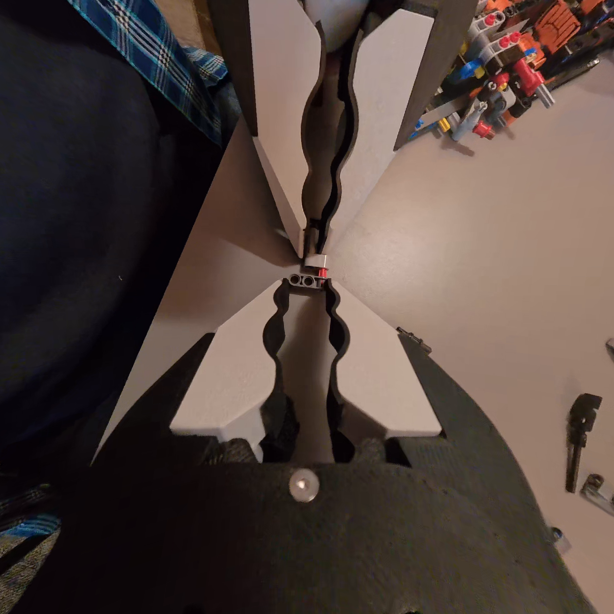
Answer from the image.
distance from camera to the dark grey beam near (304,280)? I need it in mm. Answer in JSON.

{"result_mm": 151}

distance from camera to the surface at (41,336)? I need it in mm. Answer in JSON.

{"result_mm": 115}

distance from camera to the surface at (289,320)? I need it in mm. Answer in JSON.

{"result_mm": 154}

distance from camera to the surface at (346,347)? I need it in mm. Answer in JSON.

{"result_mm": 89}

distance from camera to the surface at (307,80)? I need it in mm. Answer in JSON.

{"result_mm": 98}

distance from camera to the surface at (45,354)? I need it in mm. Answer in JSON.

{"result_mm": 120}

